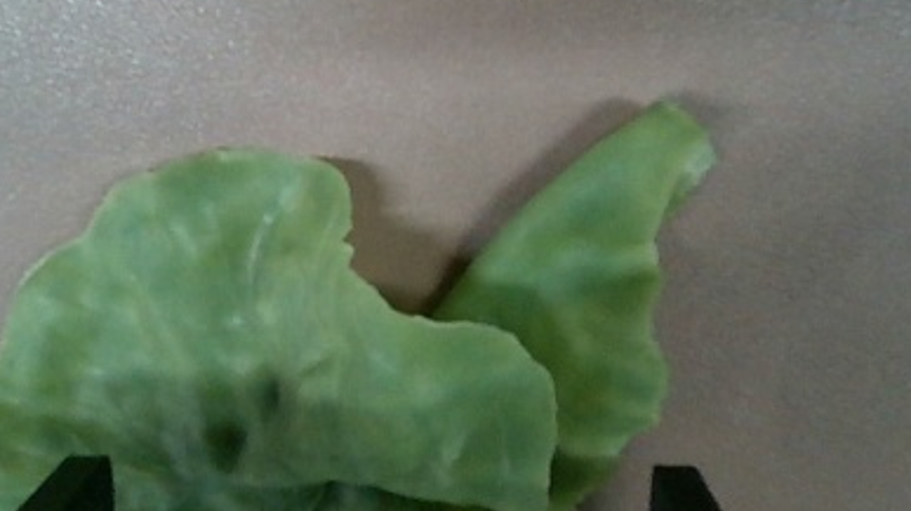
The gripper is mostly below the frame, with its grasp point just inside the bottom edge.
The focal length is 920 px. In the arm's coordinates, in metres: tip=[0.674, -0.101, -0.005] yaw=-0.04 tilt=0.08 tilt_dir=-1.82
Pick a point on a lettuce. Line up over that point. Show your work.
Lettuce: pixel (290, 460)
Spot straight below the gripper: (383, 508)
Gap right in the image ≈ -0.014 m
Gap up in the image ≈ 0.016 m
Image right, in the arm's axes = (cos(yaw), sin(yaw)) = (cos(-0.04), sin(-0.04)) = (0.999, -0.040)
Image up, in the arm's axes = (-sin(yaw), cos(yaw)) = (0.040, 0.999)
Move = gap right × image right + gap up × image up = -0.014 × (0.999, -0.040) + 0.016 × (0.040, 0.999) = (-0.013, 0.017) m
Target = tip + move = (0.674, -0.101) + (-0.013, 0.017) = (0.661, -0.084) m
Length of the move = √((-0.013)² + 0.017²) = 0.021 m
Lined up before moving (within 0.02 m)? 0.021 ≥ 0.02, so no
